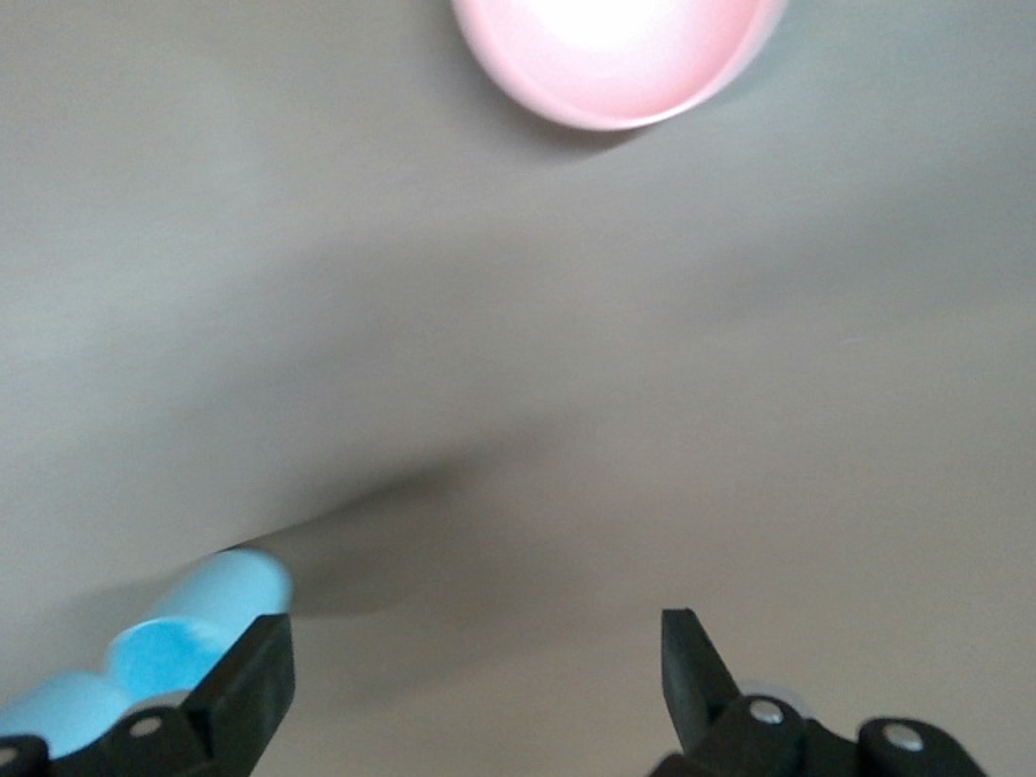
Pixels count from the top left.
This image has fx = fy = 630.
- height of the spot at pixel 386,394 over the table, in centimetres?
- about 0.0 cm
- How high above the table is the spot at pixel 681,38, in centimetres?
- about 2.1 cm
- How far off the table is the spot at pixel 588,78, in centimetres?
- about 2.5 cm
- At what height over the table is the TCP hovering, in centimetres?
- about 21.2 cm
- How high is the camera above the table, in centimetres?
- about 34.8 cm
